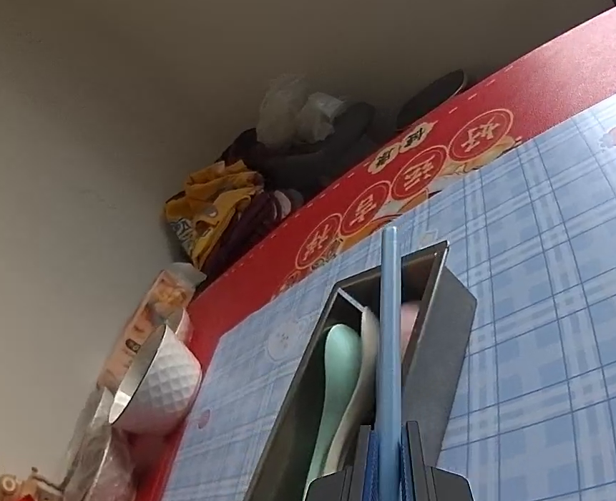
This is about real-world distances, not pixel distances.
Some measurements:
**What's the length of the vector from the spot at (413, 475) to the spot at (224, 391)?**
Roughly 15.0 inches.

**What's the length of the vector from the spot at (428, 306) to the spot at (67, 303)?**
Roughly 34.2 inches.

**What's the length of the vector from the spot at (154, 314) to the spot at (519, 296)?**
Roughly 29.3 inches.

**As seen in the photo, which lies farther from the camera: the spot at (224, 391) or the spot at (520, 419)?**
Probably the spot at (224, 391).

**What distance separates the spot at (154, 314) from the camera?**
I'd estimate 32.4 inches.

**Work out whether the spot at (413, 475) or the spot at (519, 296) is the more distant one.**
Farther: the spot at (519, 296)

**hey which is further back, the spot at (67, 303) or the spot at (428, 306)**
the spot at (67, 303)

